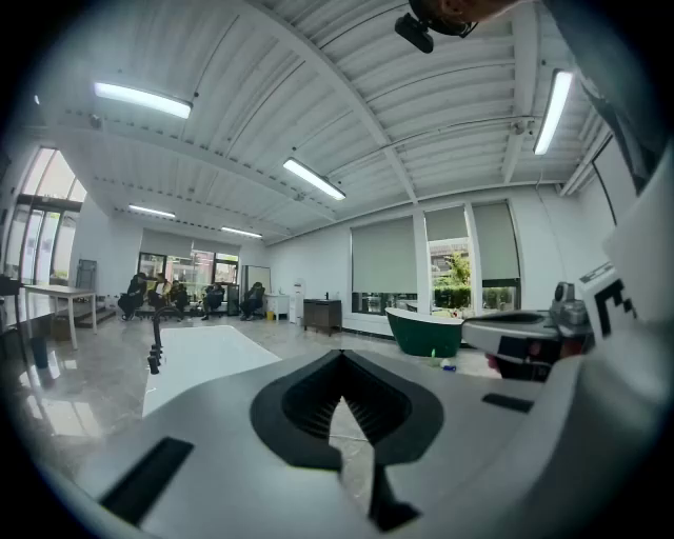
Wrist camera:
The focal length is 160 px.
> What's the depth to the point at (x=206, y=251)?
I'd estimate 4371mm.
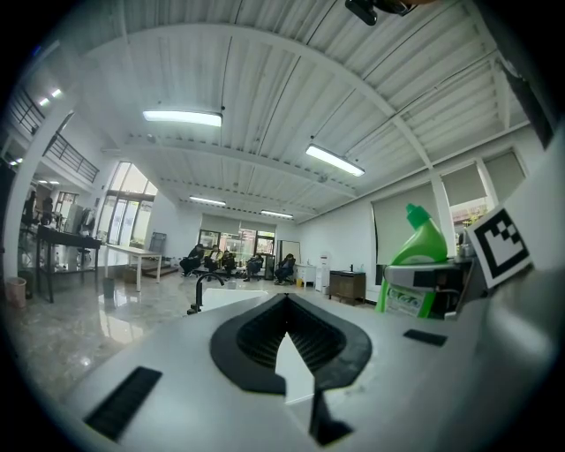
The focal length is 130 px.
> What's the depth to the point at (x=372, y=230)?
I'd estimate 3187mm.
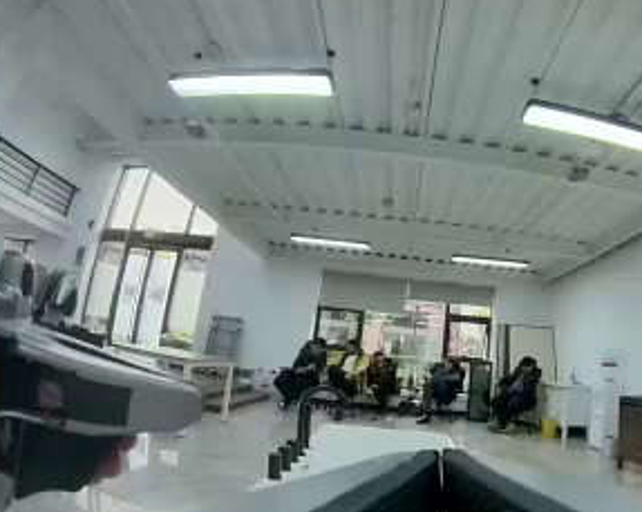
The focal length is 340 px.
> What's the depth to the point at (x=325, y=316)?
I'd estimate 5754mm.
